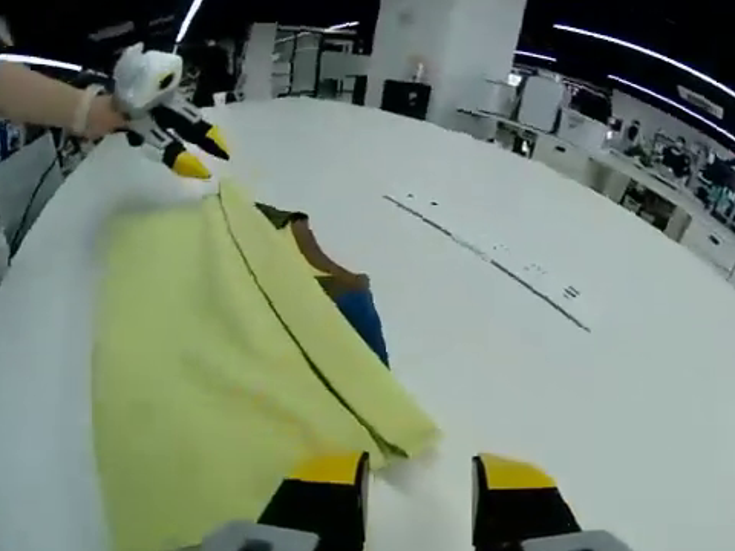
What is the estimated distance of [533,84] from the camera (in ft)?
5.81

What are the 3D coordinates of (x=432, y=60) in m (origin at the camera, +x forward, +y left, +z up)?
(2.243, -0.466, 1.821)

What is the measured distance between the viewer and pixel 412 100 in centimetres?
234.6

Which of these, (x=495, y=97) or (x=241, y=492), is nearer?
(x=241, y=492)

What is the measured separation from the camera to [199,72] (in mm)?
3410

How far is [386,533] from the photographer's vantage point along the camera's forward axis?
107 millimetres

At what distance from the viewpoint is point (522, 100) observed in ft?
6.19

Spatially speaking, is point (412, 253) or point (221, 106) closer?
point (412, 253)

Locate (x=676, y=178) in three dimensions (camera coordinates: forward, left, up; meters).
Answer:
(3.052, -4.531, 1.656)

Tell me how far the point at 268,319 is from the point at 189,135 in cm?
29.8

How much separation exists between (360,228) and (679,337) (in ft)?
1.23

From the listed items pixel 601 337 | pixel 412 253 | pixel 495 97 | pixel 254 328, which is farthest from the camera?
pixel 495 97

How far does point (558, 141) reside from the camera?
173.5 cm

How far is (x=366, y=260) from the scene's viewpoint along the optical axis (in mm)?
277

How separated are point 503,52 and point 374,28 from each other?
1.30 m

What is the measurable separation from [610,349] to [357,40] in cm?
378.4

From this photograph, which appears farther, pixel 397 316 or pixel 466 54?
pixel 466 54

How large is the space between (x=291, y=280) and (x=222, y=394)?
10.4 centimetres

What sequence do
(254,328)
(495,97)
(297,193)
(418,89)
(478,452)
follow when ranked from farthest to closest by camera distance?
1. (418,89)
2. (495,97)
3. (297,193)
4. (254,328)
5. (478,452)

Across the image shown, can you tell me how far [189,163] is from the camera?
0.33 metres

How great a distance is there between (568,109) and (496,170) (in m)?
1.75

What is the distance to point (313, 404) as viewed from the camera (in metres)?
0.15

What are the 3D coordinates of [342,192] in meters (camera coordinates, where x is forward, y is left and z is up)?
(0.406, 0.034, 0.107)
